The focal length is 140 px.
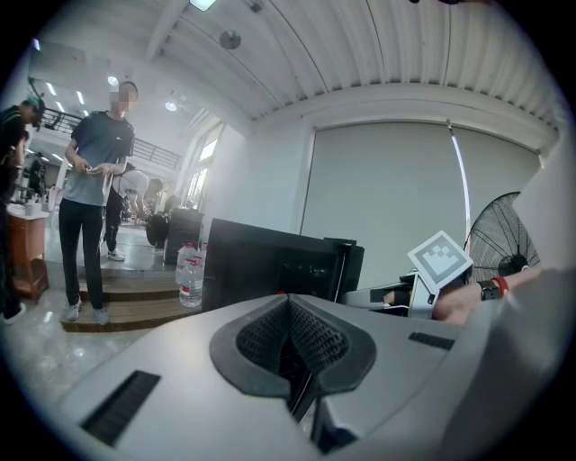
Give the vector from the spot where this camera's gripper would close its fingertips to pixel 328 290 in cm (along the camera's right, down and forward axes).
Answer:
(13.8, 17.0, 34.9)

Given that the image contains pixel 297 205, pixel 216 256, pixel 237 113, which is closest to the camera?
pixel 216 256

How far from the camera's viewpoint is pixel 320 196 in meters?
1.82

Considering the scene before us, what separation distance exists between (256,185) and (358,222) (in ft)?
5.29

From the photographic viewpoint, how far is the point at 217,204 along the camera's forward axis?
2671 mm

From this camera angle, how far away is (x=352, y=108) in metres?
1.47

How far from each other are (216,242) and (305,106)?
2.52 m

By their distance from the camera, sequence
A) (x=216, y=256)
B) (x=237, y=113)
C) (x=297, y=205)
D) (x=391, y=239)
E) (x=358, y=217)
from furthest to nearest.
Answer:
(x=237, y=113) > (x=297, y=205) > (x=358, y=217) > (x=391, y=239) > (x=216, y=256)

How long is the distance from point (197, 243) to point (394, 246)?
120.00 inches

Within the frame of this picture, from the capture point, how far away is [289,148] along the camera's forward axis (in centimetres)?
188.5

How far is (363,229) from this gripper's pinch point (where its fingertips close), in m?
1.63

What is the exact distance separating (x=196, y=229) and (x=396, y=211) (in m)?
3.08

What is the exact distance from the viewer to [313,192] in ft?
6.18

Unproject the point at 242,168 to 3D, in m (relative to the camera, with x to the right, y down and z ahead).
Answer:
(-0.885, -1.155, 2.417)

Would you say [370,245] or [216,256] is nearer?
[216,256]

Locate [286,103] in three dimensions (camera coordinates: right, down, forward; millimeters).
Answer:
(-36, -2211, 1886)

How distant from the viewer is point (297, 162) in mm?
1761

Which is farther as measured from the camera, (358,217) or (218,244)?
(358,217)

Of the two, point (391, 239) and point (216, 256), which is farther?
point (391, 239)

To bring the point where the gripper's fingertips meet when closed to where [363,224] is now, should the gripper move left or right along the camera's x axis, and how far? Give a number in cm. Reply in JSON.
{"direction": "right", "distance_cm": 87.3}

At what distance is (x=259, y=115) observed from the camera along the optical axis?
2.24 m

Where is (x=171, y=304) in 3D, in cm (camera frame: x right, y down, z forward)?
(-142.6, 92.6, 122.3)

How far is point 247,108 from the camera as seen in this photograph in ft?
6.73

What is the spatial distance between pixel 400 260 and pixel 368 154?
1.40 m

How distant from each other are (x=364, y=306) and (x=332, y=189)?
1.76m

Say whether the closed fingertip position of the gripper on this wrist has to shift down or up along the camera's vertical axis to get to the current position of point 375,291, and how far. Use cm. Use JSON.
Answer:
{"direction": "down", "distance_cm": 4.2}

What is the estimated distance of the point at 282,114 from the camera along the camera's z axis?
1.97 m
